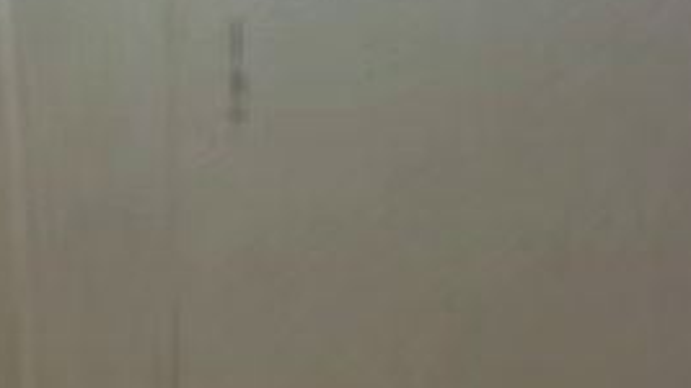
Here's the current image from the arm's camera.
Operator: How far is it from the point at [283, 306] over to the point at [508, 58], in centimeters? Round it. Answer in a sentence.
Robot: The point at [283, 306] and the point at [508, 58] sit about 25 centimeters from each other.
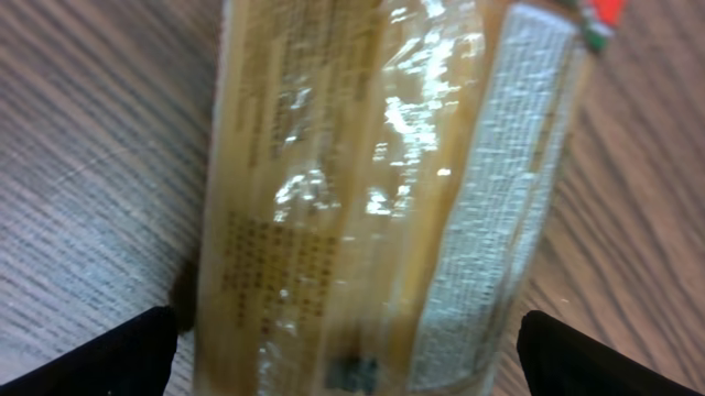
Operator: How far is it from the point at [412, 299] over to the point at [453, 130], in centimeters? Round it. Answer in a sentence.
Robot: The point at [412, 299] and the point at [453, 130] sit about 3 centimeters from each other.
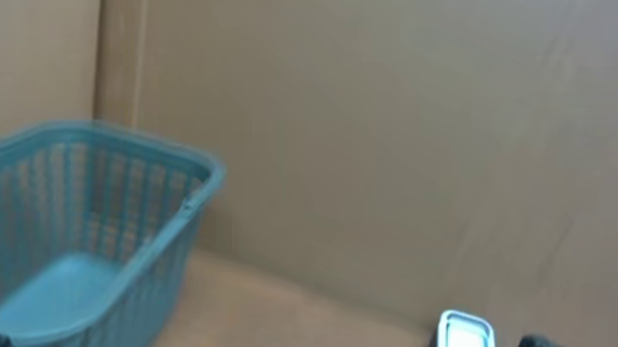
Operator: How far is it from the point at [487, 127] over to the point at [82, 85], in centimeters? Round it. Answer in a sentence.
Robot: The point at [487, 127] and the point at [82, 85] sit about 73 centimeters from each other.
